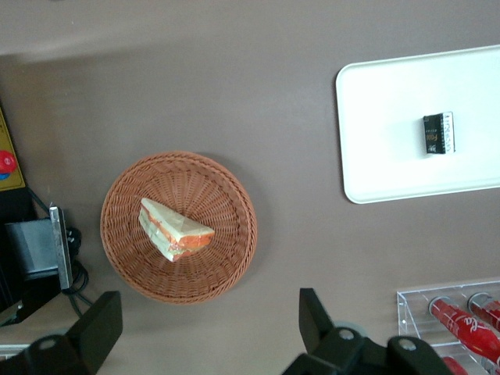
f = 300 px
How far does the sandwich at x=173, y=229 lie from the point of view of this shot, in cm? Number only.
49.7

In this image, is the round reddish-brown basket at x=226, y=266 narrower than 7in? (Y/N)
N

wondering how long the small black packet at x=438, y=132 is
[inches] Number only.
2.8

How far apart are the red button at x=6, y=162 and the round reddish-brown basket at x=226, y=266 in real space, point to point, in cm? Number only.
43.4

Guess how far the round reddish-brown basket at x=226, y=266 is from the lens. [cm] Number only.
59.7

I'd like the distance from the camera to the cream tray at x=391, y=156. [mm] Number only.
590

